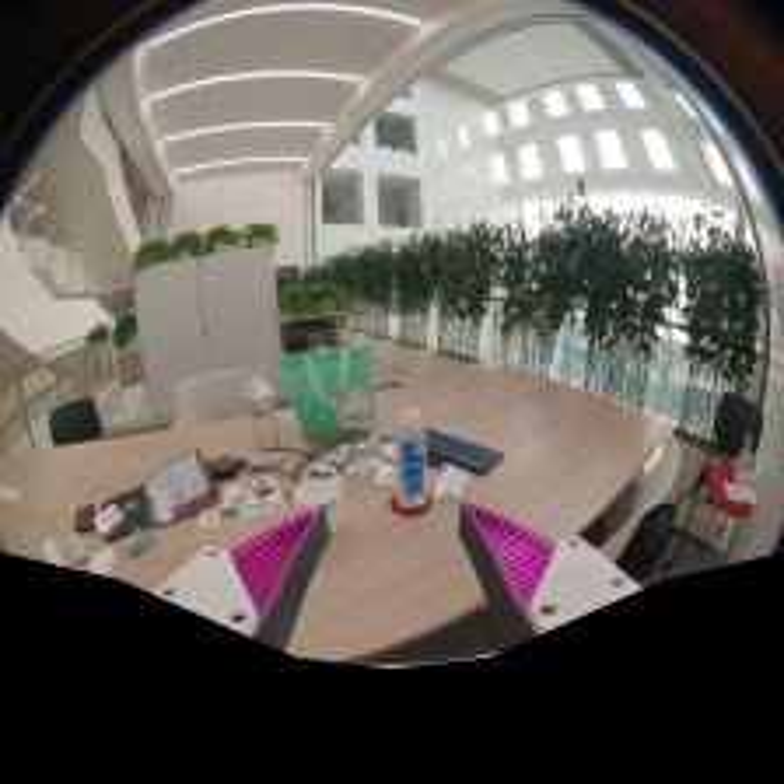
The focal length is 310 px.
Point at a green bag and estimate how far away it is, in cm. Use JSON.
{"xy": [330, 393], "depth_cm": 87.3}
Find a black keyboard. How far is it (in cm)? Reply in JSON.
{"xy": [474, 460], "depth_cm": 75.0}
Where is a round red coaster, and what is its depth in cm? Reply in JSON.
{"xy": [397, 509], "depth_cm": 58.8}
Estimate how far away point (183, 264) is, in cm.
220.9
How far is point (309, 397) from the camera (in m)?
0.867
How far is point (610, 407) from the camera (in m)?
1.032
